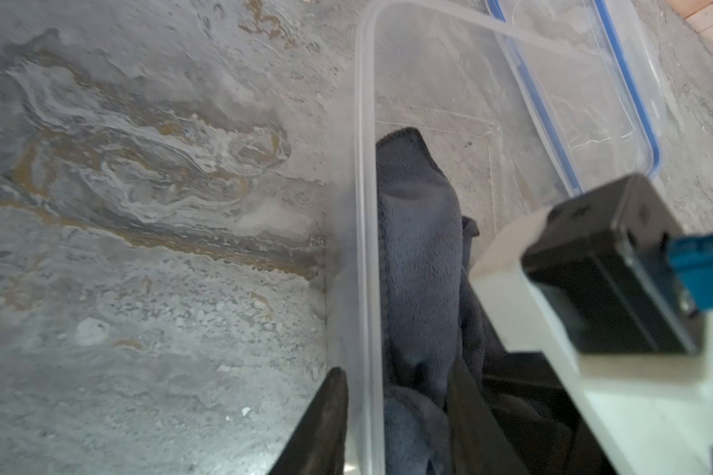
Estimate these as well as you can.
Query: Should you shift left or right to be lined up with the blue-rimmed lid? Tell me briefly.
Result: The blue-rimmed lid? right.
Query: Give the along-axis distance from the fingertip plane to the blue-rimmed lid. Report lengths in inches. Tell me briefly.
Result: About 9.5 inches, forward only.
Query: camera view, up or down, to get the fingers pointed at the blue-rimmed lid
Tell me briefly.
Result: Go up to aim at the blue-rimmed lid.
